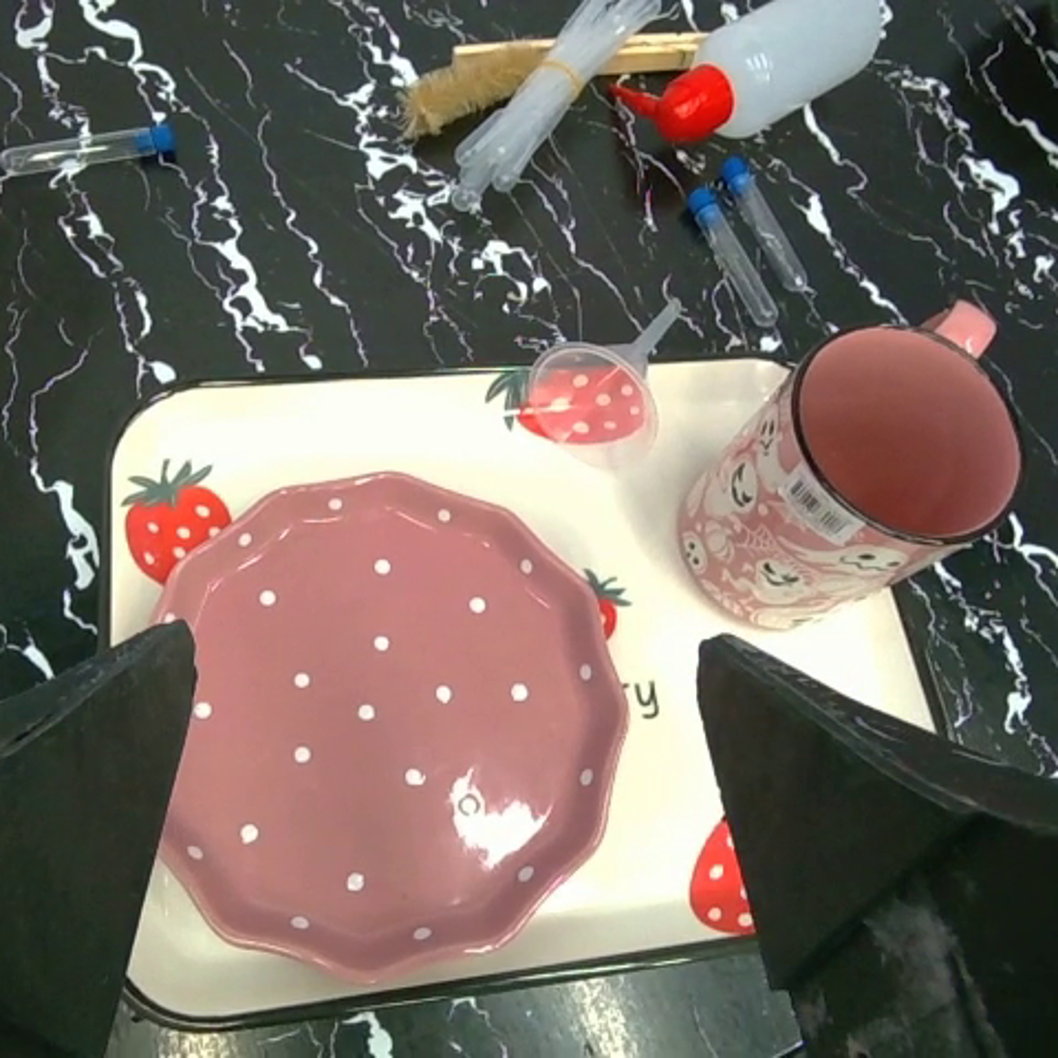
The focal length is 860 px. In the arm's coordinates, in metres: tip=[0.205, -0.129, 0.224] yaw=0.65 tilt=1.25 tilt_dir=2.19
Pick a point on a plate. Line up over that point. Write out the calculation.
Plate: at (406, 732)
Spot straight below the gripper: (401, 777)
Error right in the image ≈ 0.001 m
Error up in the image ≈ 0.018 m
Image right, in the arm's axes = (cos(yaw), sin(yaw)) = (cos(0.65), sin(0.65)) = (0.796, 0.605)
Image up, in the arm's axes = (-sin(yaw), cos(yaw)) = (-0.605, 0.796)
Move = error right * image right + error up * image up = 0.001 * (0.796, 0.605) + 0.018 * (-0.605, 0.796) = (-0.010, 0.015) m
New position = tip + move = (0.205, -0.129) + (-0.010, 0.015) = (0.195, -0.114) m
Length of the move = sqrt((-0.010)^2 + 0.015^2) = 0.018 m
Lined up before moving (within 0.02 m)? 0.018 < 0.02, so yes
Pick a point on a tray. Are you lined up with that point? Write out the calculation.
Tray: at (270, 435)
Spot straight below the gripper: (401, 777)
Error right in the image ≈ -0.066 m
Error up in the image ≈ 0.152 m
Image right, in the arm's axes = (cos(yaw), sin(yaw)) = (cos(0.65), sin(0.65)) = (0.796, 0.605)
Image up, in the arm's axes = (-sin(yaw), cos(yaw)) = (-0.605, 0.796)
Move = error right * image right + error up * image up = -0.066 * (0.796, 0.605) + 0.152 * (-0.605, 0.796) = (-0.144, 0.081) m
New position = tip + move = (0.205, -0.129) + (-0.144, 0.081) = (0.061, -0.048) m
Length of the move = sqrt((-0.144)^2 + 0.081^2) = 0.165 m
Lined up (within 0.02 m)? 0.165 >= 0.02, so no
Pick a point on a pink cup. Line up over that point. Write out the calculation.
Pink cup: at (878, 463)
Spot straight below the gripper: (401, 777)
Error right in the image ≈ 0.168 m
Error up in the image ≈ 0.106 m
Image right, in the arm's axes = (cos(yaw), sin(yaw)) = (cos(0.65), sin(0.65)) = (0.796, 0.605)
Image up, in the arm's axes = (-sin(yaw), cos(yaw)) = (-0.605, 0.796)
Move = error right * image right + error up * image up = 0.168 * (0.796, 0.605) + 0.106 * (-0.605, 0.796) = (0.070, 0.186) m
New position = tip + move = (0.205, -0.129) + (0.070, 0.186) = (0.275, 0.057) m
Length of the move = sqrt(0.070^2 + 0.186^2) = 0.199 m
Lined up before moving (within 0.02 m)? 0.199 >= 0.02, so no
